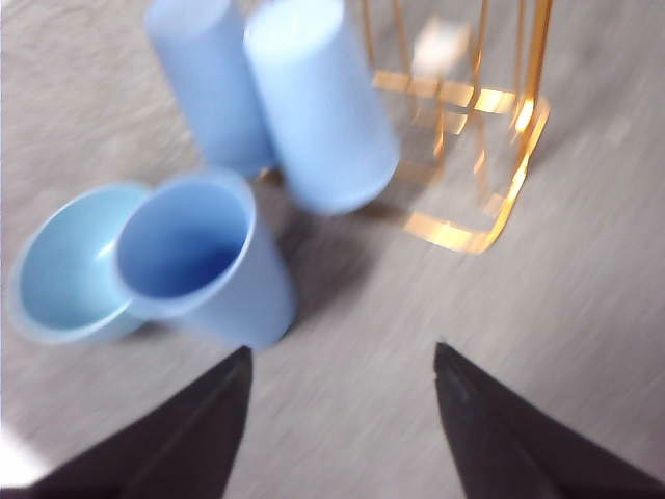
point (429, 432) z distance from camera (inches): 10.8
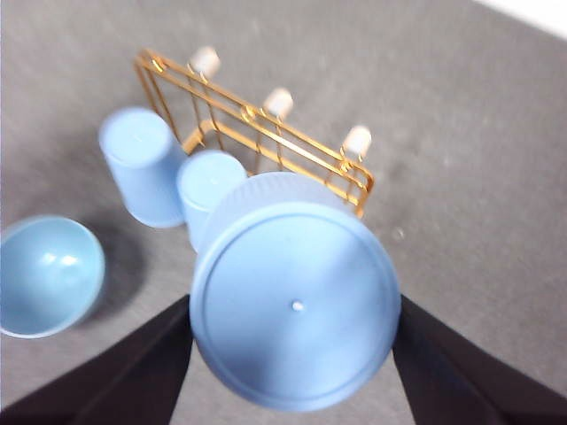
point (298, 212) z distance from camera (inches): 3.9
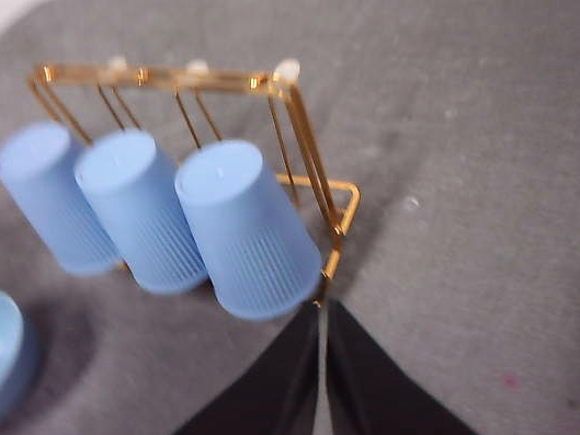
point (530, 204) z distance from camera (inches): 15.5
